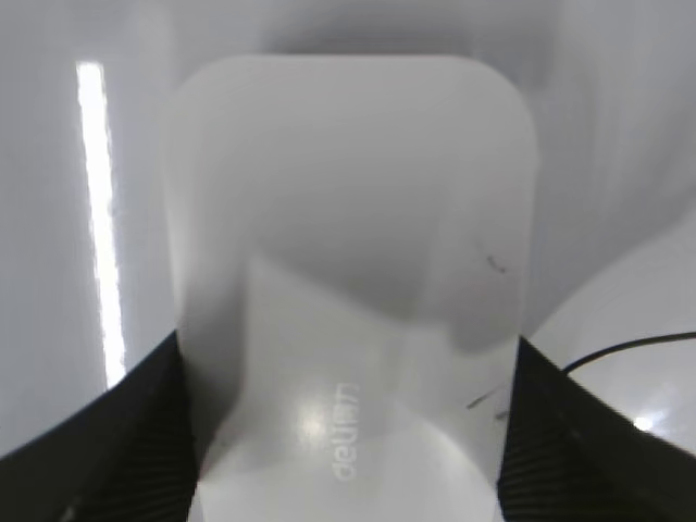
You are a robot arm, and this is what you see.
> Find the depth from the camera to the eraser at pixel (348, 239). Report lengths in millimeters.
92 mm
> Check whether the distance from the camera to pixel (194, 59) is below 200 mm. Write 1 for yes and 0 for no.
1
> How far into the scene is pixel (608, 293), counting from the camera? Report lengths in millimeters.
122 mm
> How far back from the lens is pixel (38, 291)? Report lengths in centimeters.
14.3 cm
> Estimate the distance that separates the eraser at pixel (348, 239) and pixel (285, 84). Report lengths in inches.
1.1 in
